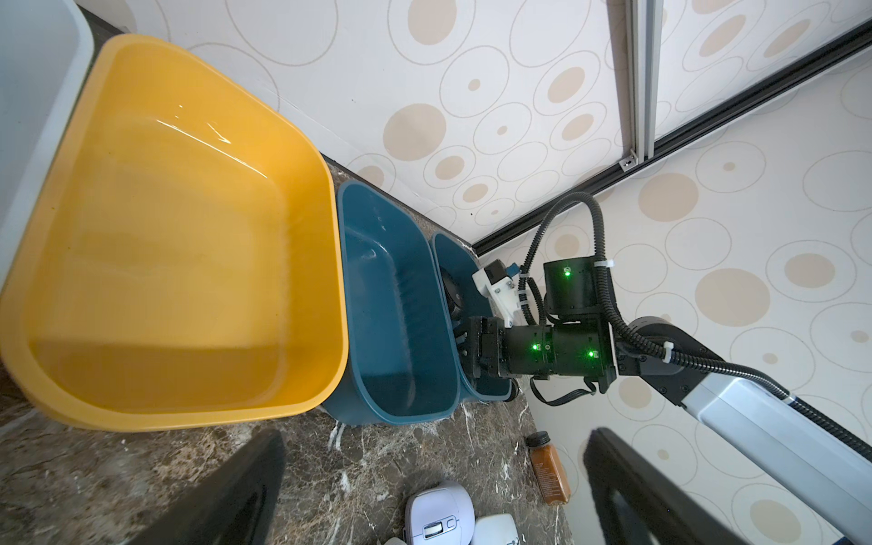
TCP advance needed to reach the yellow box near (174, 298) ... 11.8 cm
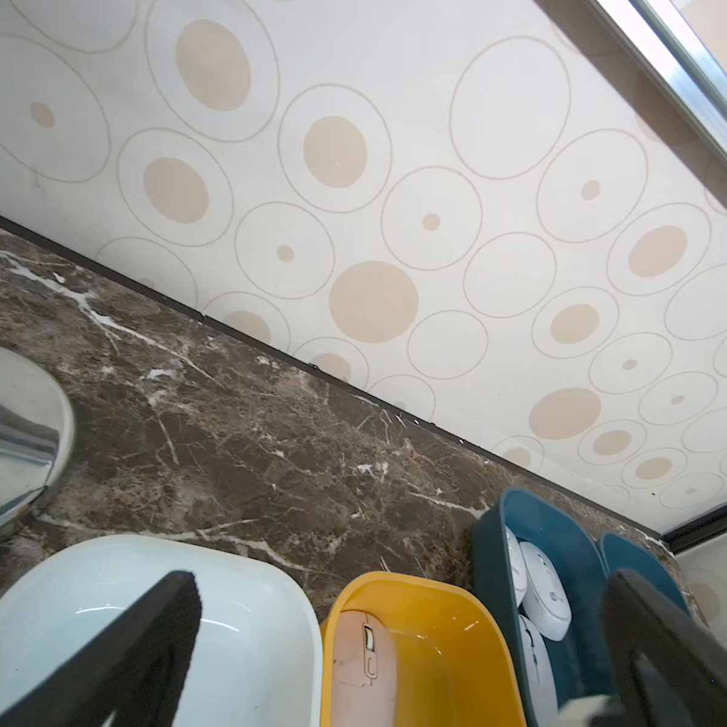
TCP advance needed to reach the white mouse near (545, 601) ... 21.6 cm
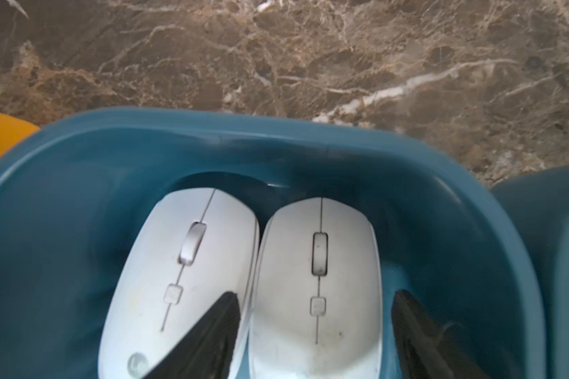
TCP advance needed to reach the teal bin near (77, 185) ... 0.7 cm
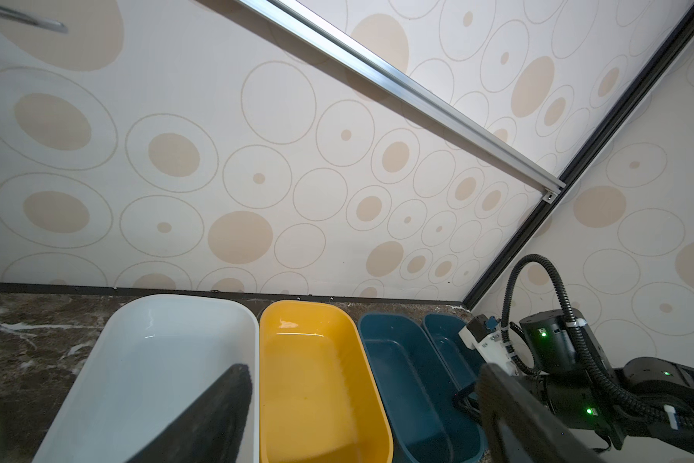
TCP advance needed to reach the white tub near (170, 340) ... 19.5 cm
